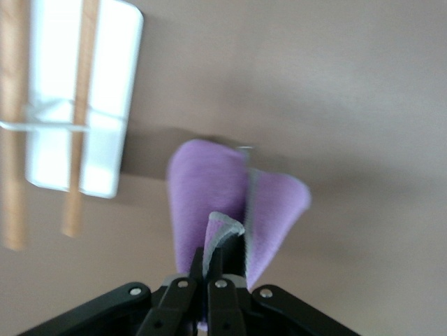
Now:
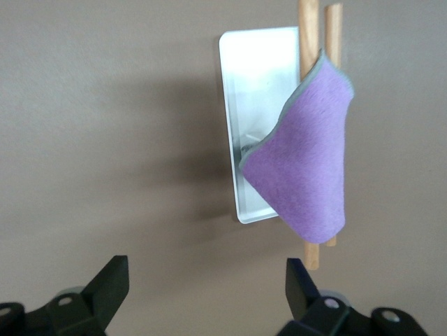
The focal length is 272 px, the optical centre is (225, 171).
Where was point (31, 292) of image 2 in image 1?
out of view
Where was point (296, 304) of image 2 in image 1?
on the gripper
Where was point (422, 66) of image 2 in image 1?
[281, 108]
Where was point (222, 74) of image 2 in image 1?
[32, 15]
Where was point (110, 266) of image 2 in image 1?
on the gripper
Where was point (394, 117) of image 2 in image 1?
[236, 147]
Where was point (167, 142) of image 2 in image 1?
out of view
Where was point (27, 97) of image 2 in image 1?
out of view
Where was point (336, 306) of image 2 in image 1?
on the gripper
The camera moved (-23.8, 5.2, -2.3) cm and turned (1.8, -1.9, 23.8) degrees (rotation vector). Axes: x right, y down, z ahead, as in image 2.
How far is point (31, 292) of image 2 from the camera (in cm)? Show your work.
Same point in image 1: out of view, so can't triangulate
Depth by eye ≈ 32.4 cm
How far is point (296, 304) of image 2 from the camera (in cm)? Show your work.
Same point in image 1: it moves with the camera, so can't triangulate
Depth by eye ≈ 12.9 cm
